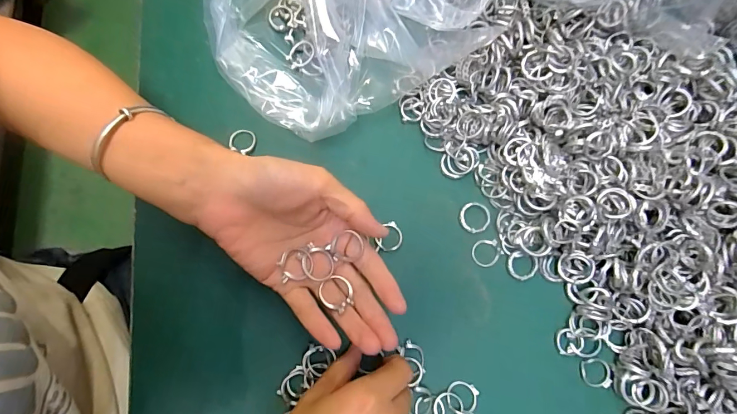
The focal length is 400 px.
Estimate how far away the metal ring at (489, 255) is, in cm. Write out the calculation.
Endpoints: (471, 254), (502, 254)
Real size ≈ 2.5 cm
Size in the image = 502 - 471 = 31 px
Distance from the camera = focal length * real size / size in the image = 400 * 2.5 / 31 = 32.3 cm
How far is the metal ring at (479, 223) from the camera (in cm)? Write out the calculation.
Endpoints: (458, 218), (490, 218)
Real size ≈ 2.6 cm
Size in the image = 490 - 458 = 32 px
Distance from the camera = focal length * real size / size in the image = 400 * 2.6 / 32 = 32.5 cm
